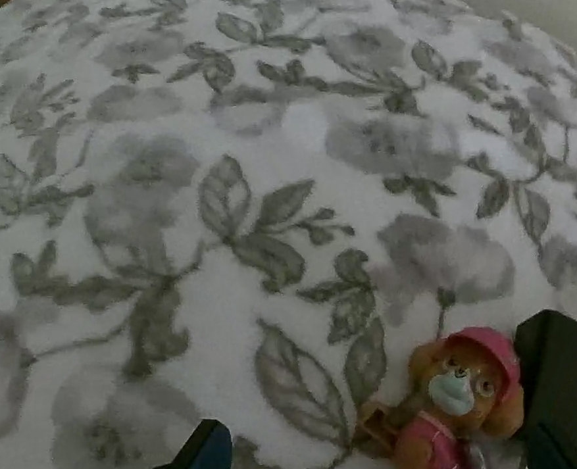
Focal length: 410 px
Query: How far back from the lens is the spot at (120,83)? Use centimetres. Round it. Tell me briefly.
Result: It's 25 centimetres away.
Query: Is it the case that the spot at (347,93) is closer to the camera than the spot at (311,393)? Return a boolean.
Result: False
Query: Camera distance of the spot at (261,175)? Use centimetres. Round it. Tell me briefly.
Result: I'd estimate 20 centimetres.
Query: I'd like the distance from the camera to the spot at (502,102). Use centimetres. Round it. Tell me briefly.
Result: I'd say 25 centimetres.
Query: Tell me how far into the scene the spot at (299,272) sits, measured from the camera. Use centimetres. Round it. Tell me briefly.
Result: Maybe 17 centimetres.
